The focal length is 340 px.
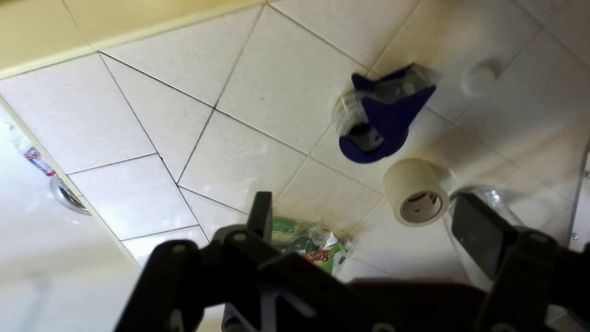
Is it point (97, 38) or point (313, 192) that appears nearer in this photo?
point (97, 38)

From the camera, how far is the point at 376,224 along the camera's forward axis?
433 mm

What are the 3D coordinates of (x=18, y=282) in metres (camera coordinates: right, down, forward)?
(-0.596, 0.247, 0.725)

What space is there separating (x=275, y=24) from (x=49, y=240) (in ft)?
2.13

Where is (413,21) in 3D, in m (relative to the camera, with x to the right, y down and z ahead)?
(0.099, -0.125, 0.290)

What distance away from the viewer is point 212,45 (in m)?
0.29

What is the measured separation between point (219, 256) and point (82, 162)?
319mm

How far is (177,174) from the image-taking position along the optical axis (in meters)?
0.37

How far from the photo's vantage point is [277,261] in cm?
9.5

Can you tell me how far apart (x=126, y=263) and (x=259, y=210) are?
680mm

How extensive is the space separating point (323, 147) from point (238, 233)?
25.3 centimetres

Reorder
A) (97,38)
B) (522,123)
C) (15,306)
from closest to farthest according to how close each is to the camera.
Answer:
(97,38), (522,123), (15,306)

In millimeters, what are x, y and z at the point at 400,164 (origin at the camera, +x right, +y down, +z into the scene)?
(113, -3, 371)

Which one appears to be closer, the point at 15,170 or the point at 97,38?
the point at 97,38

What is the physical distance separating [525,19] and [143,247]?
48.2 centimetres

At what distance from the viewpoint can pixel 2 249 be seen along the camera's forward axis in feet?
2.19

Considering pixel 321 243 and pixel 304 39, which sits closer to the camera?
pixel 304 39

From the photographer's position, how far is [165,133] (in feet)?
1.12

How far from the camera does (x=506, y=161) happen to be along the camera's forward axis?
381mm

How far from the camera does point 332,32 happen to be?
0.957 ft

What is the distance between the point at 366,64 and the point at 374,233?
22.7 cm

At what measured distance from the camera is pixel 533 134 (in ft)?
1.19

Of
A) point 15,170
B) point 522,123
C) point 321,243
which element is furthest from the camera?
point 15,170
